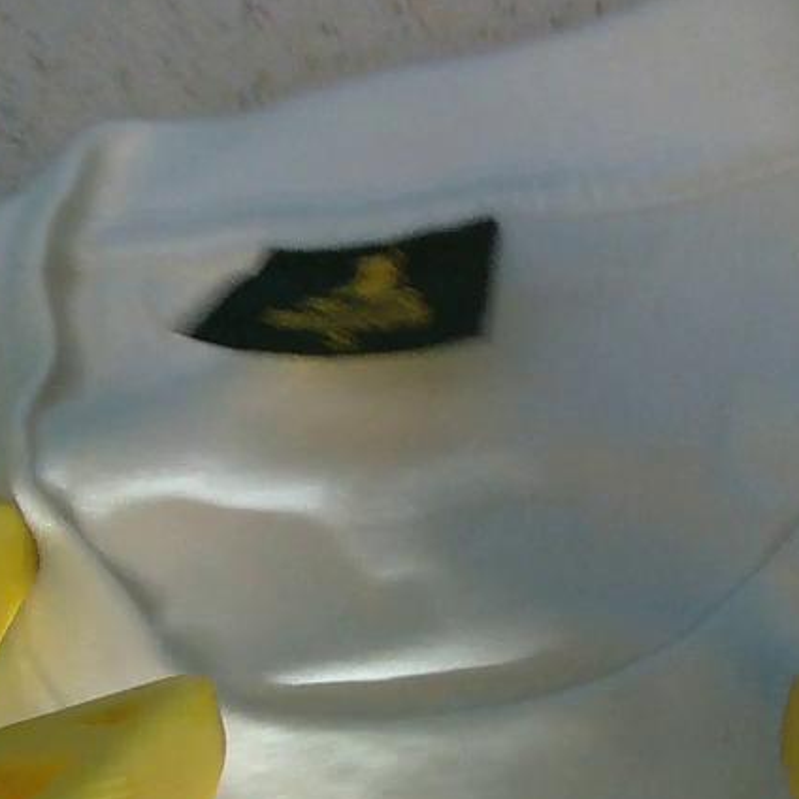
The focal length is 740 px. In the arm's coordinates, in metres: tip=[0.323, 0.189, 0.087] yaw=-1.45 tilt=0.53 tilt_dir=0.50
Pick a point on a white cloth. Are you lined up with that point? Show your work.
White cloth: at (507, 585)
Where the gripper would land: (538, 656)
Offset right in the image ~ -0.006 m
Offset up in the image ~ 0.011 m
Image right, in the arm's axes = (cos(yaw), sin(yaw)) = (cos(-1.45), sin(-1.45)) = (0.121, -0.993)
Image up, in the arm's axes = (-sin(yaw), cos(yaw)) = (0.993, 0.121)
Move = offset right * image right + offset up * image up = -0.006 * (0.121, -0.993) + 0.011 * (0.993, 0.121) = (0.010, 0.007) m
Target = tip + move = (0.323, 0.189) + (0.010, 0.007) = (0.333, 0.196) m
Length of the move = sqrt(0.010**2 + 0.007**2) = 0.012 m
Lined up (within 0.02 m)? 0.012 < 0.02, so yes
